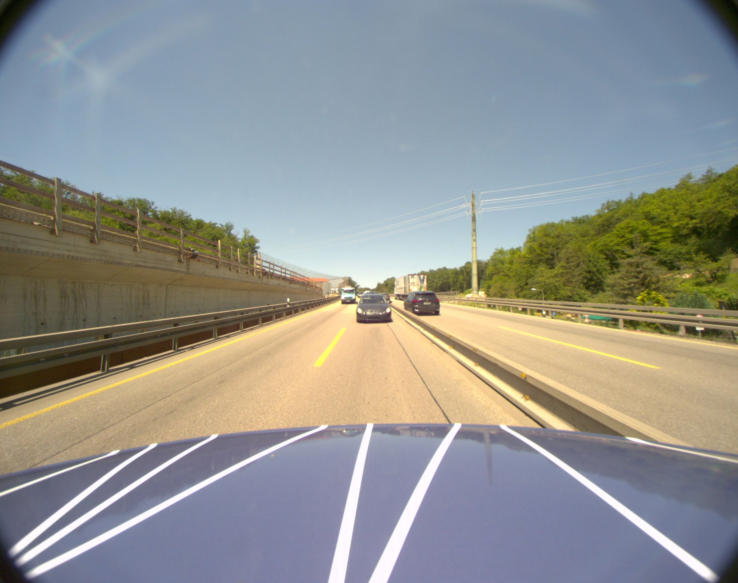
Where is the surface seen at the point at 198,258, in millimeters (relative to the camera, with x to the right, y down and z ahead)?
(-9390, -1986, 14176)

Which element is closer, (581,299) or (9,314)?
(9,314)

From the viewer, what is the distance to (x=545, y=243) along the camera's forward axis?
243 ft

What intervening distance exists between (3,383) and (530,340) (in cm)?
1151

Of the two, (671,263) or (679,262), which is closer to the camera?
(679,262)

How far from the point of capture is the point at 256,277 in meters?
22.2

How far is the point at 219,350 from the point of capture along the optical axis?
7970mm

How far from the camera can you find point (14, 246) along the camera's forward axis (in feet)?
22.3

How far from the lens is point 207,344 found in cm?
909

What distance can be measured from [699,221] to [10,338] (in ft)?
314

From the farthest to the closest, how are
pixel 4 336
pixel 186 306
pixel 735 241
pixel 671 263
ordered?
1. pixel 671 263
2. pixel 735 241
3. pixel 186 306
4. pixel 4 336

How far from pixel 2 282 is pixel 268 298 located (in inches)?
813

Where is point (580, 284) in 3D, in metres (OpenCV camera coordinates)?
(48.87, -2.28, 60.17)

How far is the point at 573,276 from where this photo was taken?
60780 millimetres

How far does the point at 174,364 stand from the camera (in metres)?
6.57

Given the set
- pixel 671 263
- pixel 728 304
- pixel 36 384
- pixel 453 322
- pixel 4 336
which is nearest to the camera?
pixel 36 384

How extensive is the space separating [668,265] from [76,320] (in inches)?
3497

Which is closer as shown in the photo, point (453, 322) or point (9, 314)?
point (9, 314)

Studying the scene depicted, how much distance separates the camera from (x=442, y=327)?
1171cm

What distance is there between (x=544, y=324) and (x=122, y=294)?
18.7 metres

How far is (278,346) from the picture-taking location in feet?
27.4

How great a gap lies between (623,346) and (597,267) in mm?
68690

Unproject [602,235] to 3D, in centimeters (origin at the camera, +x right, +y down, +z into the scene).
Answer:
(6106, -1535, 6810)
